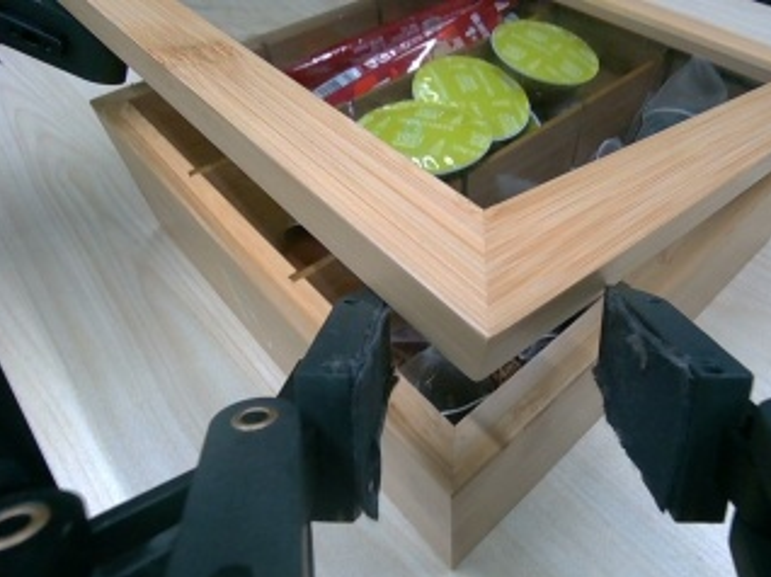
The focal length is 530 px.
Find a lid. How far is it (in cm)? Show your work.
Position in the image: (464, 81)
Edges: (425, 66), (528, 120)
Span in the image = √((528 - 425)² + (120 - 66)²) = 116 px
Actual span ≈ 5.2 cm
Depth = focal length · actual span / span in the image = 530 · 5.2 / 116 = 23.8 cm
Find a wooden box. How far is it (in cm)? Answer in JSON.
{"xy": [292, 158], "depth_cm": 10.7}
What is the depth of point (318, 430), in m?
0.070
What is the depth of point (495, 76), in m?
0.240
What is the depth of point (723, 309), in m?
0.245
